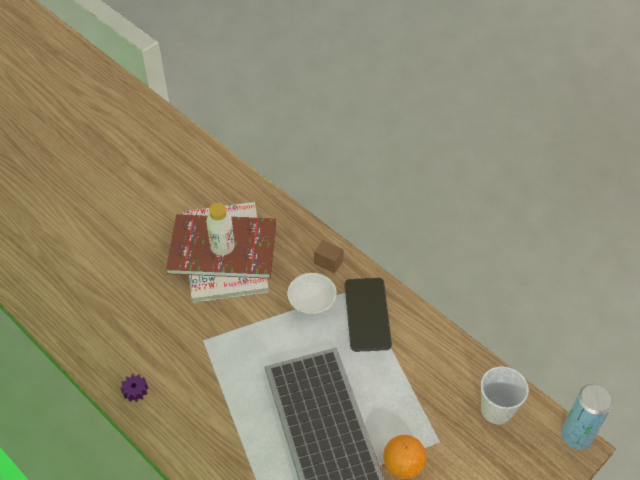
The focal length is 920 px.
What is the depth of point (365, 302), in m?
1.655
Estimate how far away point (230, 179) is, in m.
1.842
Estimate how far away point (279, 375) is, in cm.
155.8
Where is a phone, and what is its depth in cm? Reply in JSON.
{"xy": [367, 315], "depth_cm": 163.8}
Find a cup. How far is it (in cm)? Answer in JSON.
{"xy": [502, 394], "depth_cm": 154.1}
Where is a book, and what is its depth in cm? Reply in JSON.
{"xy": [236, 263], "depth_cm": 168.1}
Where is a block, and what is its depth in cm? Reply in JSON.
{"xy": [328, 256], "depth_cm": 168.0}
